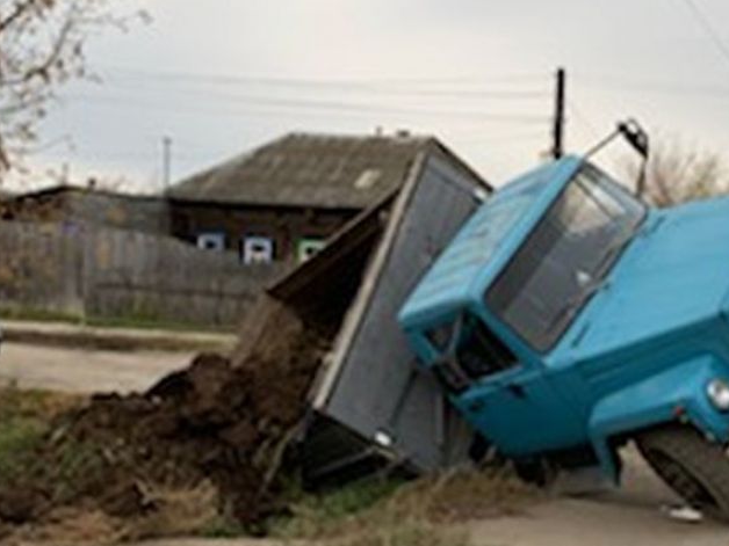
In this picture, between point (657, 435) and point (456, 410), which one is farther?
point (456, 410)

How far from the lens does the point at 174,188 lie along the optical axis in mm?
44312

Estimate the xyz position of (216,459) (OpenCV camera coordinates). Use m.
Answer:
(-1.07, 1.36, 9.13)

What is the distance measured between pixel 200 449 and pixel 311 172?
34.3 meters

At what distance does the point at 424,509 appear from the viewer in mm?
8078

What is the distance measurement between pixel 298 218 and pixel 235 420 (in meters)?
33.2

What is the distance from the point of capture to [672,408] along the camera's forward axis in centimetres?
746

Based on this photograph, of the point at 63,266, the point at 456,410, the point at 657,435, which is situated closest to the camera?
the point at 657,435

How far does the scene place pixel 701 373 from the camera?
758cm

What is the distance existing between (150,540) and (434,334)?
7.55 feet

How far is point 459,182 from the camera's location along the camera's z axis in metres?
10.6

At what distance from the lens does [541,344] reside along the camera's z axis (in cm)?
832

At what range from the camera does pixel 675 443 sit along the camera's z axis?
775 centimetres

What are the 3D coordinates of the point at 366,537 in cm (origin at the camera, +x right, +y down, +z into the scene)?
(1, 148, 696)

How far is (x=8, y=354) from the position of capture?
21.9 metres

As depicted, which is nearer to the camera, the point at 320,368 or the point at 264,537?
the point at 264,537

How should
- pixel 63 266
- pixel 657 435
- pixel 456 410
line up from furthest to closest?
pixel 63 266 > pixel 456 410 > pixel 657 435

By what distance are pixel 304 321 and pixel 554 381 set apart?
3394mm

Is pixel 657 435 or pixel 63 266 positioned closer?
pixel 657 435

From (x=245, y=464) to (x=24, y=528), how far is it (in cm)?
156

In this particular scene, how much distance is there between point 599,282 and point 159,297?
2435 cm

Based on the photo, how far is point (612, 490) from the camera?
9.36 meters

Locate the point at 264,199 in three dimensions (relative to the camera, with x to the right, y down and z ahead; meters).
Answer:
(-3.39, -2.48, 42.33)
